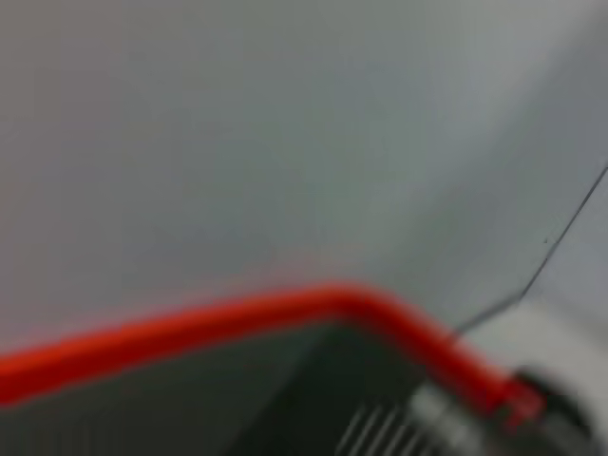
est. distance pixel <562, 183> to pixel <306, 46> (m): 0.49
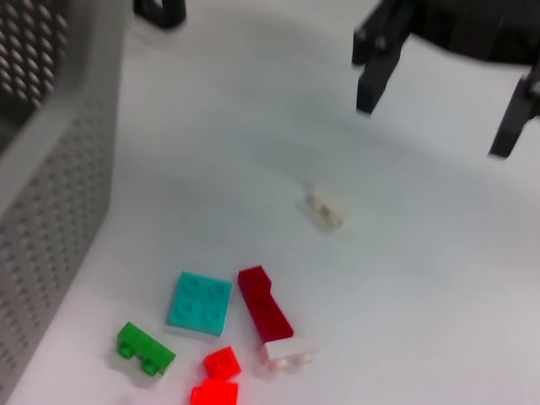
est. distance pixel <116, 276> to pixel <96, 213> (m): 0.04
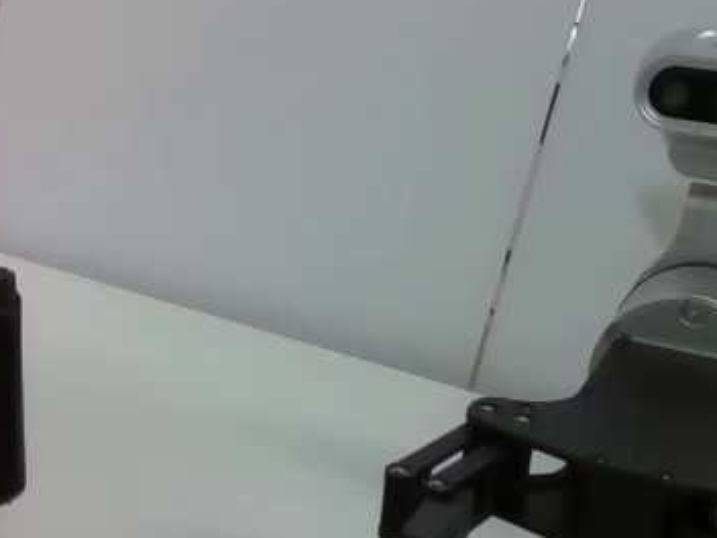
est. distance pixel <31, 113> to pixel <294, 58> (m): 0.19
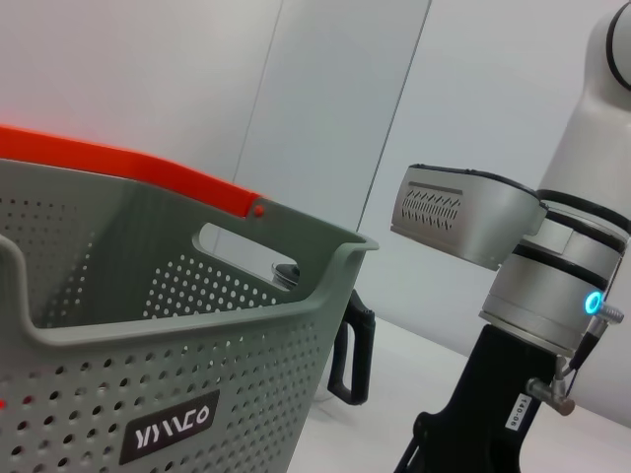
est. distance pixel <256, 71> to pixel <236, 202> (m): 0.20
